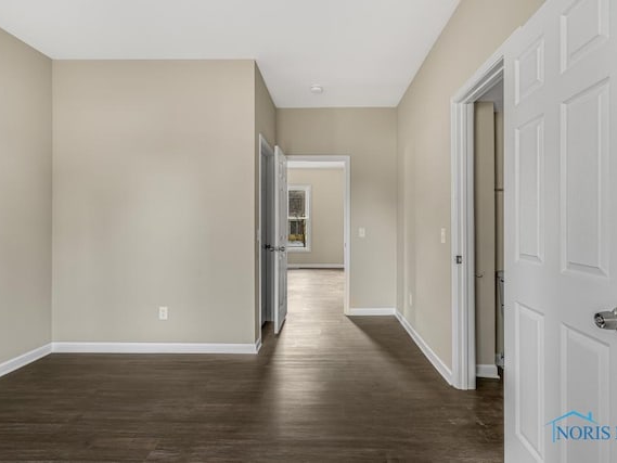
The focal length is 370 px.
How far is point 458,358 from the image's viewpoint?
2.66m

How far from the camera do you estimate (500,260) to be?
290cm

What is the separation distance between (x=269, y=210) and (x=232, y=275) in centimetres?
135

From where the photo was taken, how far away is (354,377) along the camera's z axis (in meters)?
2.87

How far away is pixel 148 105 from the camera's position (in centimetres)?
353

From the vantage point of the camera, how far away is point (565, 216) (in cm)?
129

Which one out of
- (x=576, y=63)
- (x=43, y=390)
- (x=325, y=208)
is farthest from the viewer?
(x=325, y=208)

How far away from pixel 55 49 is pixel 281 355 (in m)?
3.40

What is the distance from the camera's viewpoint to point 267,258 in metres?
4.54

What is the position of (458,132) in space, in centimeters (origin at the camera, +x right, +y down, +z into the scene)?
(109, -72, 265)

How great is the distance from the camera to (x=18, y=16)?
2.83 meters

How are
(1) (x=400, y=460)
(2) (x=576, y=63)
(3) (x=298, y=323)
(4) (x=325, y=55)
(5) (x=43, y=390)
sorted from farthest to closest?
(3) (x=298, y=323) → (4) (x=325, y=55) → (5) (x=43, y=390) → (1) (x=400, y=460) → (2) (x=576, y=63)

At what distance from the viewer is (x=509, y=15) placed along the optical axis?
6.07 ft

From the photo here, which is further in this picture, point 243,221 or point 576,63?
point 243,221

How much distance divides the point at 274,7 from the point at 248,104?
0.99m

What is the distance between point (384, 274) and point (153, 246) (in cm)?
281

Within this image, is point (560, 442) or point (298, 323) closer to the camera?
point (560, 442)

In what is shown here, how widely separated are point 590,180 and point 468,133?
1566 millimetres

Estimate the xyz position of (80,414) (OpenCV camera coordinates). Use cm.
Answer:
(-144, 116, 238)

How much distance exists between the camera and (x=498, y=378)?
2820mm

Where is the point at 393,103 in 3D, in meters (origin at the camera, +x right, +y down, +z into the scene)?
(1.07, -1.62, 4.64)

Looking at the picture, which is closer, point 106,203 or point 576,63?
point 576,63

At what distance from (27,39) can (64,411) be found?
2.97 meters
